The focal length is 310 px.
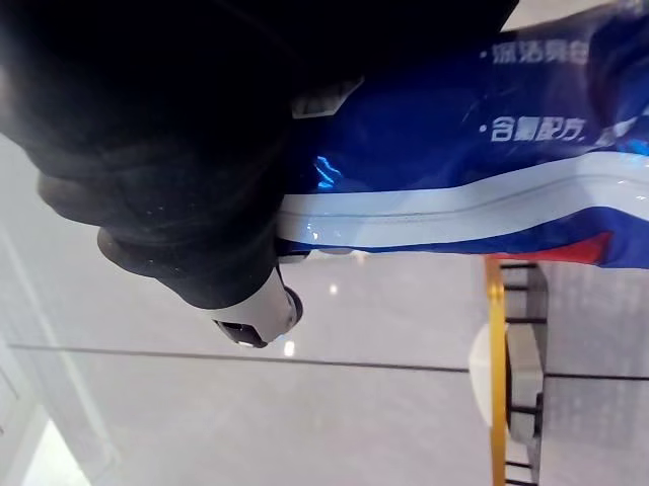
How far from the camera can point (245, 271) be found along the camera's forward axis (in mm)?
104

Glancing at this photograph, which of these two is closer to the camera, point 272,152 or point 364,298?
point 272,152

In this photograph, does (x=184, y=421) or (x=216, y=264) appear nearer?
(x=216, y=264)

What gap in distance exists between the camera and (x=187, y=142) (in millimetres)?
83

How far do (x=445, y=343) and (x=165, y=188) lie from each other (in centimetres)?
52.3

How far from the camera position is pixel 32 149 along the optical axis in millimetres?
71

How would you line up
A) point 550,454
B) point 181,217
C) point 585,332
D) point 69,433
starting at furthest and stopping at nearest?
1. point 69,433
2. point 550,454
3. point 585,332
4. point 181,217

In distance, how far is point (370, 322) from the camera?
555 millimetres

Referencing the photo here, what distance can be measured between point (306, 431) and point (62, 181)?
28.97 inches

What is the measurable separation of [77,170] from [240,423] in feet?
2.619

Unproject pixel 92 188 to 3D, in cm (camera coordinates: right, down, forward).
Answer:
(-5.5, -1.6, 7.6)

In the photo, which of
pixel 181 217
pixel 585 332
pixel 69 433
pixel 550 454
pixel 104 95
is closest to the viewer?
pixel 104 95

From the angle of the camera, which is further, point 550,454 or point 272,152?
point 550,454

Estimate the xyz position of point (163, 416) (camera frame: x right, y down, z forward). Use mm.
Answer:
(-415, 441, 833)

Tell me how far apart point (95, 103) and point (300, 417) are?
731 millimetres

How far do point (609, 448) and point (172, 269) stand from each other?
669 millimetres

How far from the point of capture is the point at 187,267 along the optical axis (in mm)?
94

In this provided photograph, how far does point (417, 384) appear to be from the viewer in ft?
1.812

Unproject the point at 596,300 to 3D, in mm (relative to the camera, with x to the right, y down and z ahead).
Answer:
(356, 58, 387)

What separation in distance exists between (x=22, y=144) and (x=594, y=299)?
53.5 cm

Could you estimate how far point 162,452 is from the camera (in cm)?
90.1

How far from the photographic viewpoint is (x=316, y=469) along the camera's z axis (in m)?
0.715

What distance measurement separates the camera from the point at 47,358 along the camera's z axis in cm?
93.4
